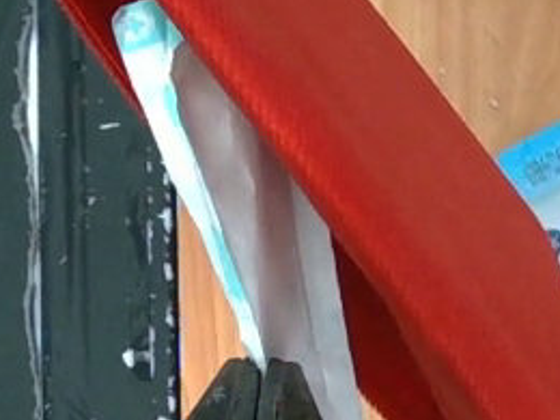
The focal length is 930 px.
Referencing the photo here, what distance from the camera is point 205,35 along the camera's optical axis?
4.43 inches

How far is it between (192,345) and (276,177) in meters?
0.274

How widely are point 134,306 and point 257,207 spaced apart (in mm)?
287

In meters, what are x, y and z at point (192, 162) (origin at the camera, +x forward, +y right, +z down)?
(0.128, -0.012, -0.006)

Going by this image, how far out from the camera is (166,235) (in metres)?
0.414

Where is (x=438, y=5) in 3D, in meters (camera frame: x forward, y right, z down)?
(0.397, 0.068, -0.086)

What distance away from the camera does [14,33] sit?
0.435 meters

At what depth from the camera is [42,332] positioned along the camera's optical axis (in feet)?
1.376

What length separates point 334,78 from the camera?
0.449 feet

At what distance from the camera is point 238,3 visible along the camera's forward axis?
0.119m

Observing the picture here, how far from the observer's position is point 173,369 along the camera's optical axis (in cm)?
40.9

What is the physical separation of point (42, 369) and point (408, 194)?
0.315 metres

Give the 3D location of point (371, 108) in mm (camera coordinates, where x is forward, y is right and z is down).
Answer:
(145, 14, -16)

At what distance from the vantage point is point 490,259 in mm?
159

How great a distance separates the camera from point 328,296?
15.4 cm
